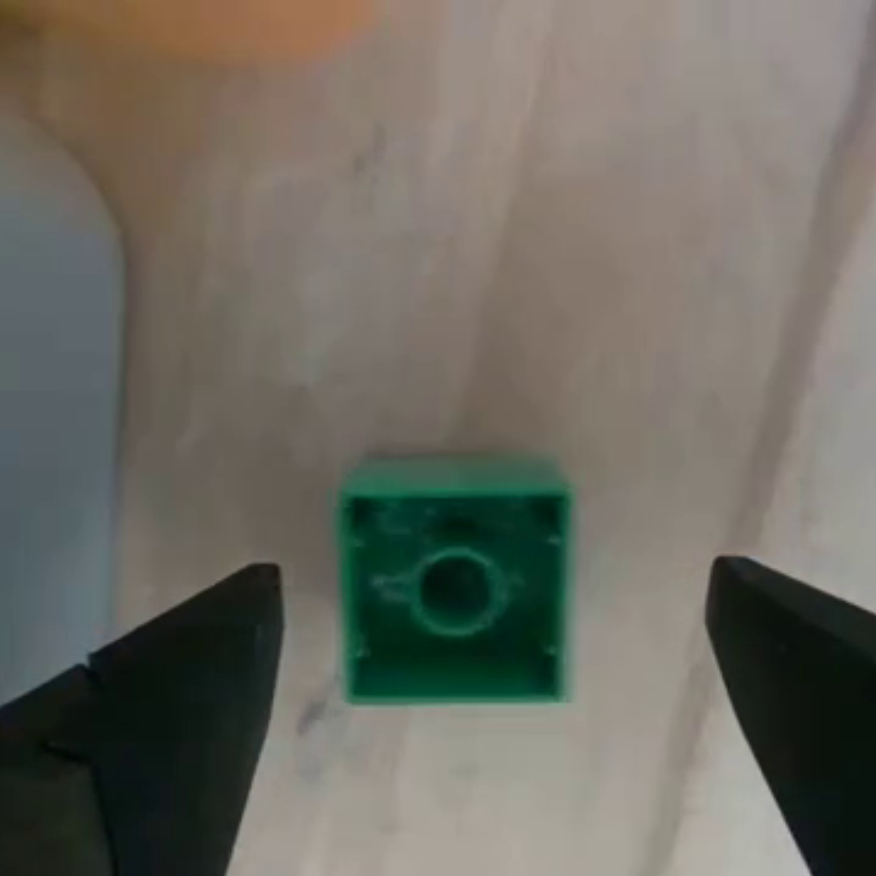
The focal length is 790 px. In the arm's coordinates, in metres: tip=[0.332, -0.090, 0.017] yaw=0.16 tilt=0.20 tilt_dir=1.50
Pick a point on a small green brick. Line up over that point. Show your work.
Small green brick: pixel (455, 586)
Where the gripper would land: (487, 582)
Offset right in the image ≈ -0.004 m
Offset up in the image ≈ -0.001 m
Image right, in the arm's axes = (cos(yaw), sin(yaw)) = (cos(0.16), sin(0.16)) = (0.987, 0.159)
Image up, in the arm's axes = (-sin(yaw), cos(yaw)) = (-0.159, 0.987)
Move = offset right × image right + offset up × image up = -0.004 × (0.987, 0.159) + (-0.001) × (-0.159, 0.987) = (-0.004, -0.002) m
Goal = tip + move = (0.332, -0.090) + (-0.004, -0.002) = (0.328, -0.092) m
Length of the move = √((-0.004)² + (-0.002)²) = 0.004 m
Lined up already (within 0.02 m)? 0.004 < 0.02, so yes
